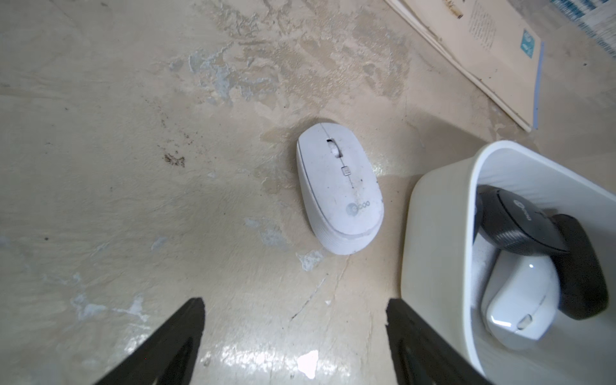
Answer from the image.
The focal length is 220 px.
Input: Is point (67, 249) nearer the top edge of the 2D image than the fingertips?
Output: yes
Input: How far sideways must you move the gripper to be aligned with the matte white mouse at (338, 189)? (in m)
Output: 0.028 right
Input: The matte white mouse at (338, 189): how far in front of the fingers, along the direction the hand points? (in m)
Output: 0.073
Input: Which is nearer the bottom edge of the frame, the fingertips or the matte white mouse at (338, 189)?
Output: the fingertips
